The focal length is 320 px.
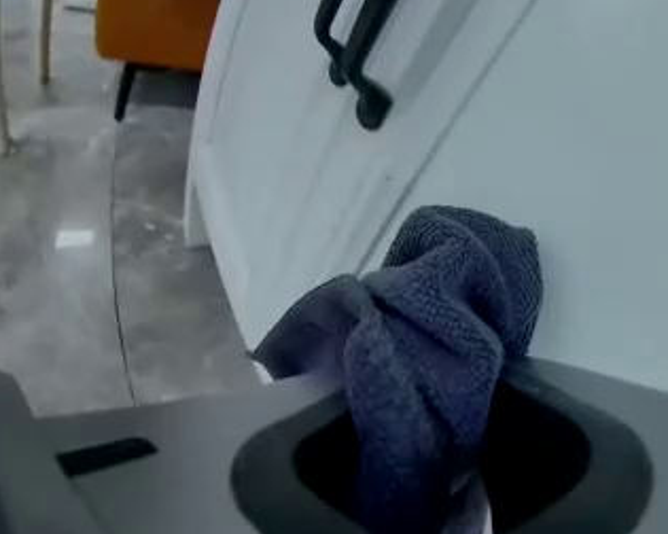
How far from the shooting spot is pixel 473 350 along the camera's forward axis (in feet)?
0.256

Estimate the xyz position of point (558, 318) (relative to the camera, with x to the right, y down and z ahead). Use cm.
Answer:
(5.7, 1.7, 7.1)

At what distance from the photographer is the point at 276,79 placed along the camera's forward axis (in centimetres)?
19.8

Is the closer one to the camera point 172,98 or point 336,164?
point 336,164

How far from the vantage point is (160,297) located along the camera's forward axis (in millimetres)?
533

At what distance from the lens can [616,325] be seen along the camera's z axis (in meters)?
0.058

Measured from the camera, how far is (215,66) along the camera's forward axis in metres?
0.345

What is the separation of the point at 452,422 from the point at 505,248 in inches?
2.03

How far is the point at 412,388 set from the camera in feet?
0.259

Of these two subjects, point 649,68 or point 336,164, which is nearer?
point 649,68

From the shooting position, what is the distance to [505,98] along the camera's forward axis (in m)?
0.069

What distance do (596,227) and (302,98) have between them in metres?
0.164

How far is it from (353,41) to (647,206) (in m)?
0.101

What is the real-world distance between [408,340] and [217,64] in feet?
1.277

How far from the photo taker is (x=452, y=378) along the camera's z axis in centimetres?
7.9

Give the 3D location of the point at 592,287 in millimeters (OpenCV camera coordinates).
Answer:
(60, 8, 61)

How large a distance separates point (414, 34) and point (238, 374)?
0.510 metres

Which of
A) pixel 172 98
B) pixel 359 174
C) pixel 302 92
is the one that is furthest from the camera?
pixel 172 98

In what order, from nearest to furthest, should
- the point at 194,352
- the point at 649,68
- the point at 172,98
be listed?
the point at 649,68 < the point at 194,352 < the point at 172,98

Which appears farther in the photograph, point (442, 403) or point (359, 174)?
point (359, 174)

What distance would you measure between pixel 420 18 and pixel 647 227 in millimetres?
100

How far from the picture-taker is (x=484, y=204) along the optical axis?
8.3 centimetres

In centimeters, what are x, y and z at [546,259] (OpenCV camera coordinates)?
(5.6, 0.0, 7.3)
